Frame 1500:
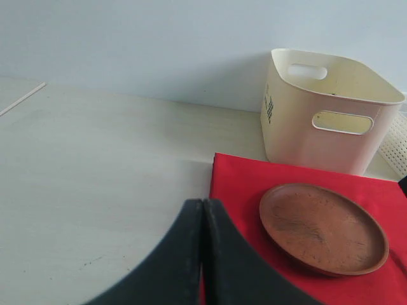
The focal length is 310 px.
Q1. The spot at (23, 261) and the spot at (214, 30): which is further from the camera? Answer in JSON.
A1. {"estimate": "spot at (214, 30)"}

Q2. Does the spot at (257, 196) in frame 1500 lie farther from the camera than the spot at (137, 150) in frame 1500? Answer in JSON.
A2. {"estimate": false}

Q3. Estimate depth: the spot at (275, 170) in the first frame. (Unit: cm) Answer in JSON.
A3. {"estimate_cm": 47.9}

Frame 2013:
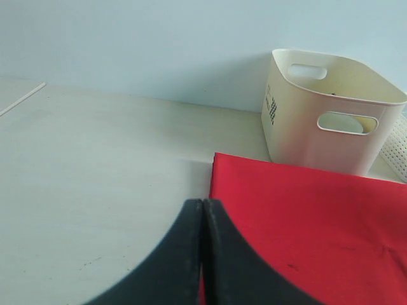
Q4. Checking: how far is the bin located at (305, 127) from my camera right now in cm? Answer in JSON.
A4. {"estimate_cm": 44.1}

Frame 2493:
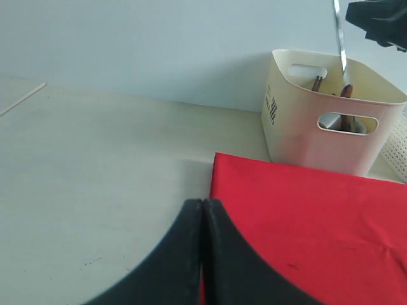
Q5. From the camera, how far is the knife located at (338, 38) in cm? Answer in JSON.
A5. {"estimate_cm": 58.3}

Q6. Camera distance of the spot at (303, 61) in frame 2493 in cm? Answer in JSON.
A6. {"estimate_cm": 61.3}

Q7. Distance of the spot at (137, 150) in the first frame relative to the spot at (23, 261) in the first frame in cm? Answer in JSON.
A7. {"estimate_cm": 23.0}

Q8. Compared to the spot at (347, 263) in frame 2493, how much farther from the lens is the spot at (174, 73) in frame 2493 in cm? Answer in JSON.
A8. {"estimate_cm": 30.1}

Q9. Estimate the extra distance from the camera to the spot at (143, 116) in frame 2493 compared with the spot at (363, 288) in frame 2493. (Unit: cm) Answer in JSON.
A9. {"estimate_cm": 29.4}

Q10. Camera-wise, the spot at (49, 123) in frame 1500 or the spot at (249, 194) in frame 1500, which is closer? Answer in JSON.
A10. {"estimate": "spot at (249, 194) in frame 1500"}

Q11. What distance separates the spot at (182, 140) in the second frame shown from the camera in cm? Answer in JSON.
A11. {"estimate_cm": 54.9}

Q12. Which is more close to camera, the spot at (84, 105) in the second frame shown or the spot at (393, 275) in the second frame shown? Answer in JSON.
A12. {"estimate": "spot at (393, 275) in the second frame shown"}

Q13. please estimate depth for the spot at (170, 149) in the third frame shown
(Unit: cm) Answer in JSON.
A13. {"estimate_cm": 51.9}

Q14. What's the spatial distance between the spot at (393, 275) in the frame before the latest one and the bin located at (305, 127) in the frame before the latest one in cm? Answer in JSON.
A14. {"estimate_cm": 20.1}

